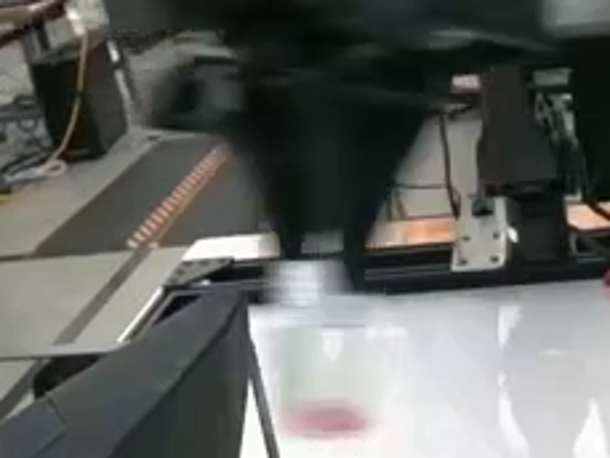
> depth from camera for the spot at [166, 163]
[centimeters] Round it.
409 centimeters
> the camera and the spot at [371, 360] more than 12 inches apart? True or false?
true
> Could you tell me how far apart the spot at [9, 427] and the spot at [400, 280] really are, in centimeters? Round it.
73 centimeters
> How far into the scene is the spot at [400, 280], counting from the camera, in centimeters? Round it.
80 centimeters
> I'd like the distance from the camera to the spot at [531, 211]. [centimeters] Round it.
76 centimeters
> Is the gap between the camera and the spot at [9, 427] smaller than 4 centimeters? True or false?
false
